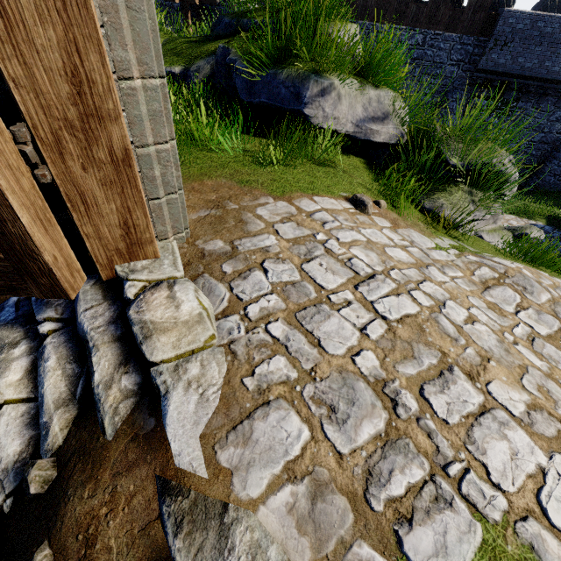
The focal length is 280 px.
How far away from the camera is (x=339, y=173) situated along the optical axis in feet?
13.3

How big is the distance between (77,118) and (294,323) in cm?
161

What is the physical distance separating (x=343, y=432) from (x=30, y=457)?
176 cm

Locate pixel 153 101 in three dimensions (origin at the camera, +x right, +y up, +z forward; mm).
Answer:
(-757, 1072, 1677)

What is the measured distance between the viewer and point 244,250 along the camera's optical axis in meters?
2.37

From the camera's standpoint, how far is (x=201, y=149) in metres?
3.78

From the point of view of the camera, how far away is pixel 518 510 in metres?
1.28

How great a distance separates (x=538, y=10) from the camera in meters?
17.4

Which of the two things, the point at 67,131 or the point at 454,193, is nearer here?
the point at 67,131

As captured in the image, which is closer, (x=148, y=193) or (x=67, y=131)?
(x=67, y=131)

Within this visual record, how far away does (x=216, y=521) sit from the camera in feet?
3.85

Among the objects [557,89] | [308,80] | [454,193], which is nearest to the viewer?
[308,80]

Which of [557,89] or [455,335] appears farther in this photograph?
[557,89]

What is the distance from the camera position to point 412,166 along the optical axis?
4.79 meters

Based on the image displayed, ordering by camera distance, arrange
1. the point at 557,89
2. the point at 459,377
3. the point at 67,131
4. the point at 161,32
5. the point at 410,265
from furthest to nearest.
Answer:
the point at 557,89, the point at 161,32, the point at 410,265, the point at 459,377, the point at 67,131

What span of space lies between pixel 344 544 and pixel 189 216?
2.53m

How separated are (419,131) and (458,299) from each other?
3.47m

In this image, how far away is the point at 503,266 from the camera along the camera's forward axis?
125 inches

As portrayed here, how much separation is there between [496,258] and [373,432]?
333cm

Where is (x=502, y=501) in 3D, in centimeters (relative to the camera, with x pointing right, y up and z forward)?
(102, -102, 129)

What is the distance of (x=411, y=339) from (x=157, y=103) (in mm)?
2205

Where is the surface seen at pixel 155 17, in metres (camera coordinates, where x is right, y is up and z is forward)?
(-0.66, 1.39, 1.49)

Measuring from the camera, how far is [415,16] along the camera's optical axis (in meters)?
16.0
